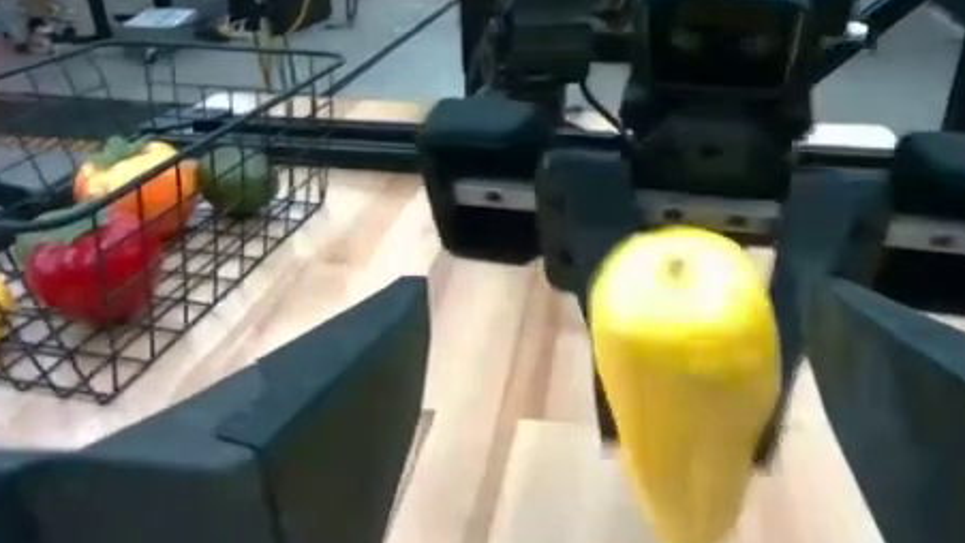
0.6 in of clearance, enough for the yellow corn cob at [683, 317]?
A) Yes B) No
B) No
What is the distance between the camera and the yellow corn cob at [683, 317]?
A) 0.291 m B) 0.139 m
B) 0.139 m
